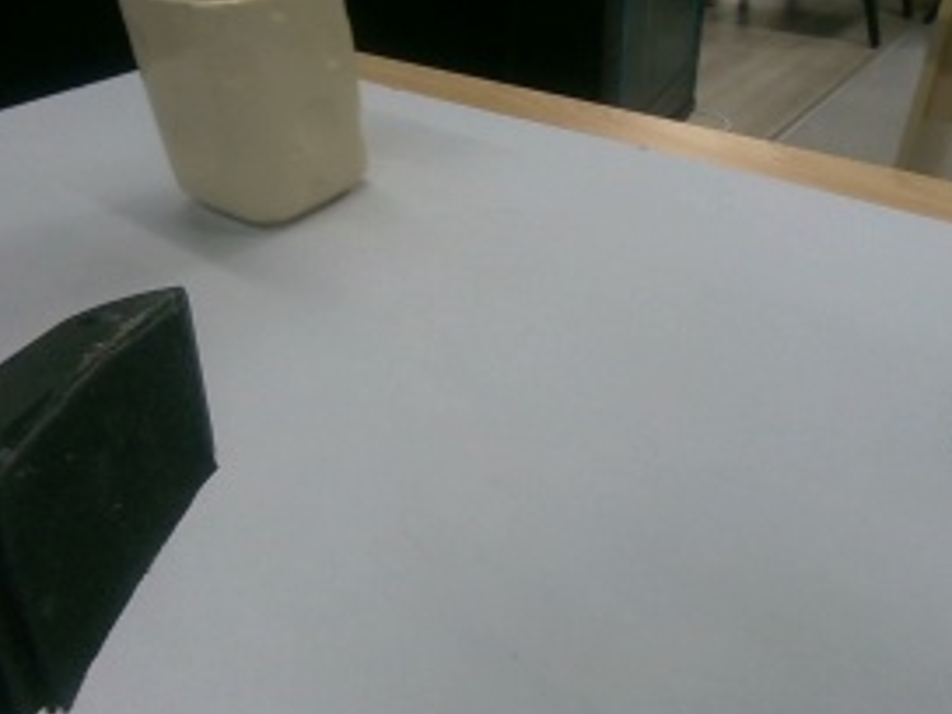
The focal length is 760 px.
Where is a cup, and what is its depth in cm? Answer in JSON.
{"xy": [236, 22], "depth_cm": 31.7}
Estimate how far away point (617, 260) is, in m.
0.350
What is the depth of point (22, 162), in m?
0.456
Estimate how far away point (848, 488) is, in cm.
23.6
